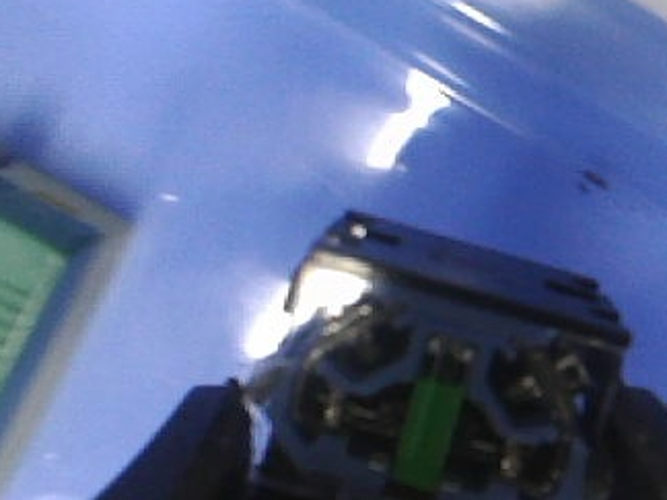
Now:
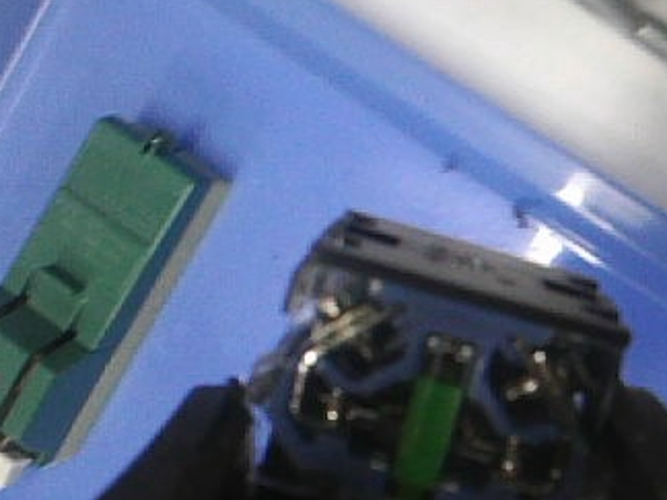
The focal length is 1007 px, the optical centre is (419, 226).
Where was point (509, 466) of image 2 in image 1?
moved
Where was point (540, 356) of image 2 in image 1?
moved
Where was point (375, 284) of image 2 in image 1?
moved
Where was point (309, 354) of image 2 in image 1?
moved
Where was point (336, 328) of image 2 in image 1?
moved
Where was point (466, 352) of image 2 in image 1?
moved
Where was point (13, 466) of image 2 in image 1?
out of view
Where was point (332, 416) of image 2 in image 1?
moved
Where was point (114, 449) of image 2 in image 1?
out of view
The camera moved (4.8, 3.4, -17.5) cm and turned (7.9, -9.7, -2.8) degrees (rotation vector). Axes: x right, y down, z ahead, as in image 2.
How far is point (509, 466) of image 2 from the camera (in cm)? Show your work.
Match in image 1: it moved, so can't triangulate
Estimated depth: about 10.7 cm
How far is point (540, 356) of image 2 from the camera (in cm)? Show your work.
Match in image 1: it moved, so can't triangulate
Estimated depth: about 10.7 cm
